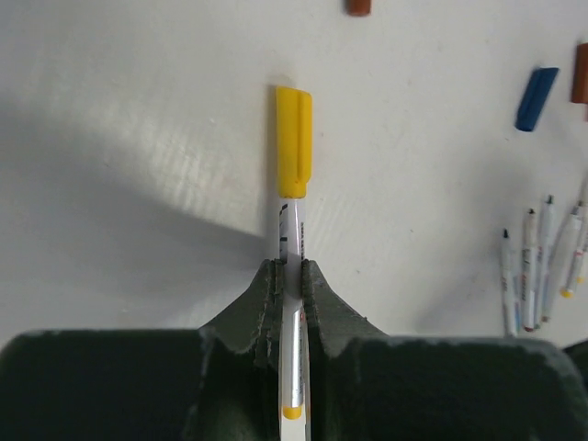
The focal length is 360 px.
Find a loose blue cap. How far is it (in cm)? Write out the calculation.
Pixel: (536, 99)
Endpoints: (520, 129), (547, 67)
Apparent span = sqrt((547 - 520)^2 + (129 - 67)^2) = 68 px
Real span ≈ 4.1 cm
Distance = focal length * real span / apparent span = 360 * 4.1 / 68 = 21.7 cm
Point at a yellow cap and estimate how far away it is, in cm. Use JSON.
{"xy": [294, 142], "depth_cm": 13.0}
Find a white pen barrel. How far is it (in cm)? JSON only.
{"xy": [292, 234], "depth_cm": 13.8}
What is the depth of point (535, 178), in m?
0.272
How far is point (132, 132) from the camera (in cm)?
11.3
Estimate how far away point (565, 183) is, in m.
0.306
